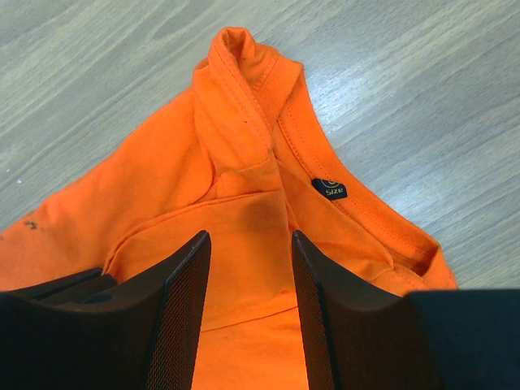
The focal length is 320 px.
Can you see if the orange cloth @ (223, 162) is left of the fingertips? yes
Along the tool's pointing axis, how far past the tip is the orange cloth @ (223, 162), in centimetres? 4.6 cm or so.
